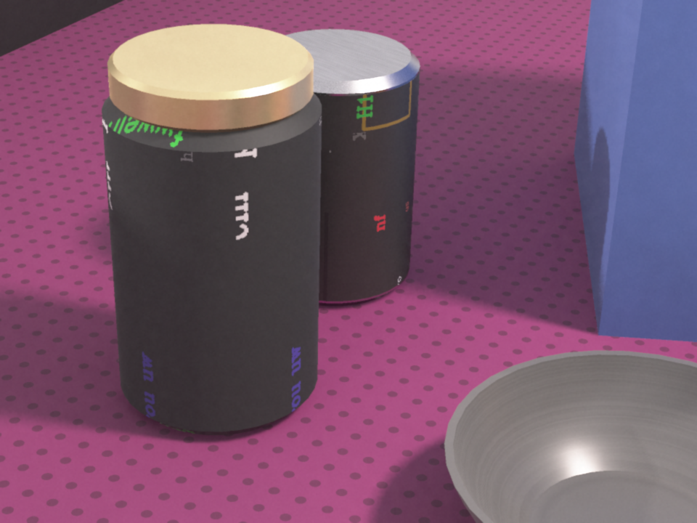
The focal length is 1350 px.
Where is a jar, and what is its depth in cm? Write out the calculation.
Position in the image: (214, 224)
Edges: (211, 24), (211, 434)
Span in the image = 434 − 24 = 410 px
Actual span ≈ 15.8 cm
Distance = focal length × actual span ÷ span in the image = 1350 × 15.8 ÷ 410 = 52.0 cm
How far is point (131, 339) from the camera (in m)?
0.521
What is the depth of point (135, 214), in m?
0.489
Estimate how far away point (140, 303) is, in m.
0.507
